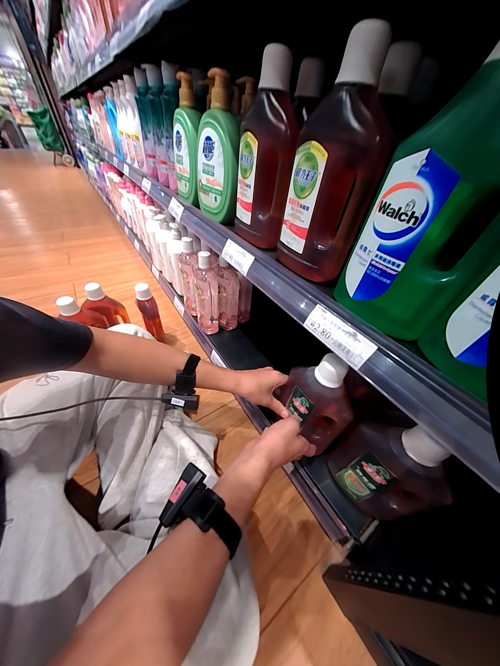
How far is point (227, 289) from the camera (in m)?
0.66
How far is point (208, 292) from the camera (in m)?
0.62
